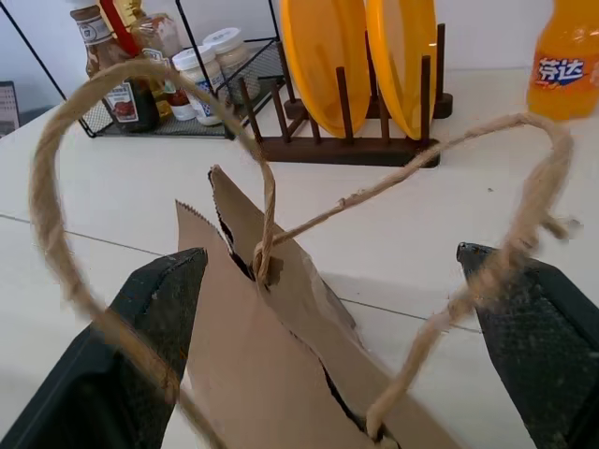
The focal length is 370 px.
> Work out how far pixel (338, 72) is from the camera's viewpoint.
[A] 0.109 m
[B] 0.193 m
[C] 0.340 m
C
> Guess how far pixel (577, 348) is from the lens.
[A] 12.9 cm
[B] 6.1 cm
B
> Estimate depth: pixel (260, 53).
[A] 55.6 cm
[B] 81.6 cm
A
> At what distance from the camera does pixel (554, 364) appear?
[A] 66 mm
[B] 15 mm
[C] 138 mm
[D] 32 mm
A
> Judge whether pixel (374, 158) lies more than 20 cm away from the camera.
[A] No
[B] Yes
B
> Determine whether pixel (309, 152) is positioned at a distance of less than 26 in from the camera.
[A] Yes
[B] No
A
